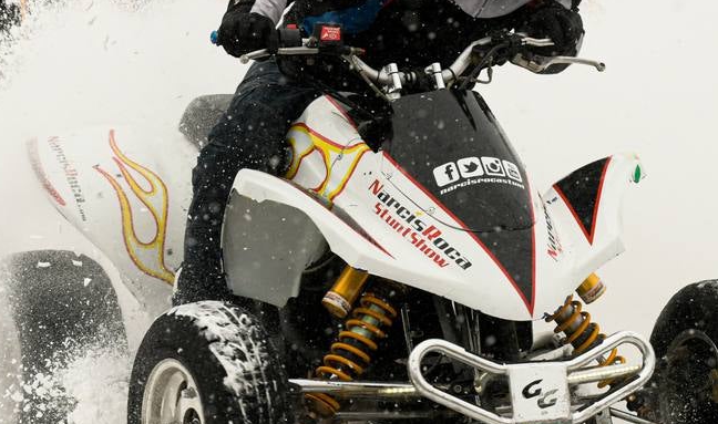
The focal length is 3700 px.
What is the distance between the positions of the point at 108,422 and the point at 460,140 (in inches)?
69.2

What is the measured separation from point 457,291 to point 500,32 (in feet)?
4.23

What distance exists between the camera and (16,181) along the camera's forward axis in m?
13.1

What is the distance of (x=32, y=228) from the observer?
13156 millimetres

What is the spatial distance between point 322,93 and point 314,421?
3.86 ft

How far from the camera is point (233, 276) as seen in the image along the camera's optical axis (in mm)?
10209

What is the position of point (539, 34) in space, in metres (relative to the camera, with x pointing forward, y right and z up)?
(10.53, 0.51, 0.50)

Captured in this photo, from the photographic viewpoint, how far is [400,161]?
966cm

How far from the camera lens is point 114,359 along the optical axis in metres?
11.6

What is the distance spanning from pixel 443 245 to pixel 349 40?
1786 millimetres

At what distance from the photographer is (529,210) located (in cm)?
957

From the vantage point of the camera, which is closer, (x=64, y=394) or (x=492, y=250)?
(x=492, y=250)

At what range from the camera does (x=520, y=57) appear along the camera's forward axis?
10.3 meters

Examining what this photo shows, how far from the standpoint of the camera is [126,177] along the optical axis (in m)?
11.9

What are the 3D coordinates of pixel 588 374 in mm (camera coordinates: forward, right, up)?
(9371, 582, -412)

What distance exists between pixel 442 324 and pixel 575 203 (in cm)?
74

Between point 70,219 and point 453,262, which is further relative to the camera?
point 70,219

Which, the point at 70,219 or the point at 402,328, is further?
the point at 70,219

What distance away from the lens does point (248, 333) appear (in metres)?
9.07

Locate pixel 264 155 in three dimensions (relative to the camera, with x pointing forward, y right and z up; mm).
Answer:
(10168, -260, 155)

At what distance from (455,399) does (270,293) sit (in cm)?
125
